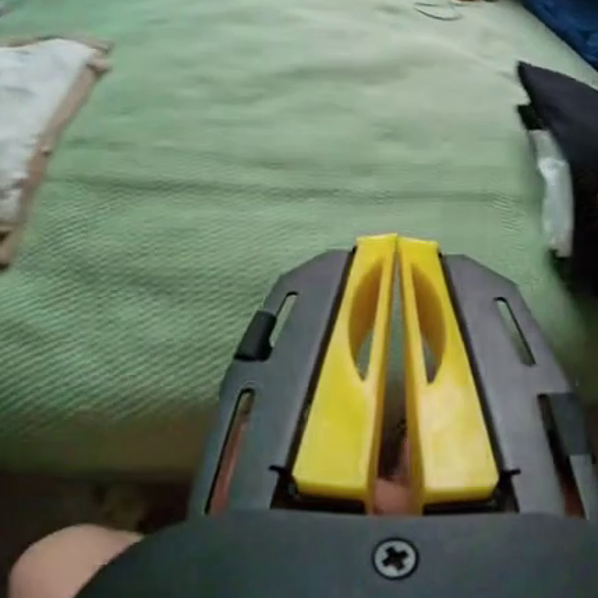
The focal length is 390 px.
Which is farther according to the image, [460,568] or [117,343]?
[117,343]

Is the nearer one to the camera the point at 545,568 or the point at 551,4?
the point at 545,568

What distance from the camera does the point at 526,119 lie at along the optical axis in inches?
24.14

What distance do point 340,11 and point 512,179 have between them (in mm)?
647

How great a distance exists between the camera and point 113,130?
1.622 feet

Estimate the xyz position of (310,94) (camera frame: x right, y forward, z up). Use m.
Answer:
(0.005, 0.593, 0.333)

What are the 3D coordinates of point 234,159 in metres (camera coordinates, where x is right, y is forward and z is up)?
(-0.089, 0.495, 0.177)

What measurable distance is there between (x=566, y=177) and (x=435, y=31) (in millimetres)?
719

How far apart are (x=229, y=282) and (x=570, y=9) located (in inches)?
70.78

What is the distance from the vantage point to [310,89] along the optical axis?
0.599 meters

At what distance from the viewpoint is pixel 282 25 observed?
715 millimetres

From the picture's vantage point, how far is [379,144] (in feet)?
1.803

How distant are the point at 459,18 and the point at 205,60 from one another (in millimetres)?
880

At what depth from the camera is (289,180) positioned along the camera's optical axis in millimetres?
490

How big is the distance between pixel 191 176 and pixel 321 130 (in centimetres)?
20.7

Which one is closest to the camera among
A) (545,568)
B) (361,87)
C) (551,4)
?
(545,568)

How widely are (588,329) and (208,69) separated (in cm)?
71.2

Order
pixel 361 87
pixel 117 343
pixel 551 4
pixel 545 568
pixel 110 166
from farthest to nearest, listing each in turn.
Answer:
pixel 551 4, pixel 361 87, pixel 110 166, pixel 117 343, pixel 545 568

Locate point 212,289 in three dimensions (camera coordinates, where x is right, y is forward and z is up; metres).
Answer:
(-0.089, 0.404, 0.009)

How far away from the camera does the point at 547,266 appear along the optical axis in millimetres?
448

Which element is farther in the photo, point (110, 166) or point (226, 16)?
point (226, 16)

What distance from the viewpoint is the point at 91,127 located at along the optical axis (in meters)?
0.492

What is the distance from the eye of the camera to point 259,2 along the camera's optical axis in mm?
777
